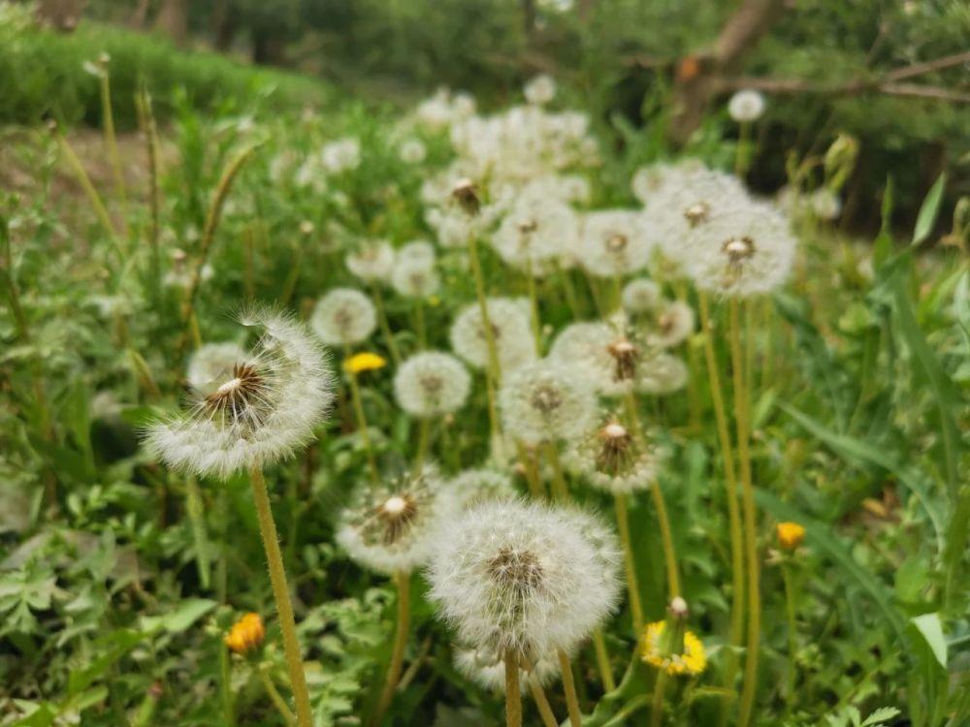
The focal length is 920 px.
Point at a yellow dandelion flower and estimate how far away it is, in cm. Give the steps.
Position in the image: (672, 660)
Edges: (642, 639), (706, 666)
Size in the image = sqrt((706 - 642)^2 + (666 - 639)^2) = 69 px
Actual size ≈ 2.1 cm
Distance = focal length * actual size / size in the image = 920 * 2.1 / 69 = 28.0 cm
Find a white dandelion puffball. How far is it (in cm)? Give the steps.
Position in the image: (525, 576)
Edges: (428, 574), (618, 578)
Size in the image = sqrt((618 - 428)^2 + (578 - 574)^2) = 190 px
Actual size ≈ 4.9 cm
Distance = focal length * actual size / size in the image = 920 * 4.9 / 190 = 23.7 cm
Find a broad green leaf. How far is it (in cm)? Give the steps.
Position in the image: (836, 554)
Edges: (757, 489), (904, 622)
Size in the image = sqrt((904 - 757)^2 + (622 - 489)^2) = 198 px
Actual size ≈ 7.0 cm
Distance = focal length * actual size / size in the image = 920 * 7.0 / 198 = 32.5 cm
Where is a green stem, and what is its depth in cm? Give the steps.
Position in the image: (629, 561)
Edges: (619, 493), (638, 636)
Size in the image = sqrt((638 - 619)^2 + (636 - 493)^2) = 144 px
Actual size ≈ 4.7 cm
Distance = focal length * actual size / size in the image = 920 * 4.7 / 144 = 30.0 cm
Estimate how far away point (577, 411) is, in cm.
32.5
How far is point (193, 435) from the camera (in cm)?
23.1
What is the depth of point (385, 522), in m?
0.293
